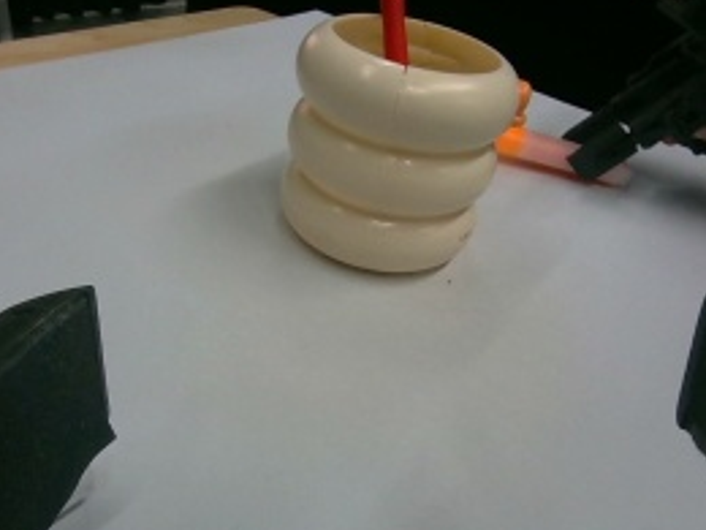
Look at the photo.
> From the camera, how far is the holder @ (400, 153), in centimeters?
25.4 cm
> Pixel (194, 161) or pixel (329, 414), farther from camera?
Pixel (194, 161)
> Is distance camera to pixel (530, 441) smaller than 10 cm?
No
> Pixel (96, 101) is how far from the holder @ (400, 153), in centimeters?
23.9 cm
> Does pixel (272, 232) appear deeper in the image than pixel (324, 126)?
Yes
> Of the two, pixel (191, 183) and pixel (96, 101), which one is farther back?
Pixel (96, 101)
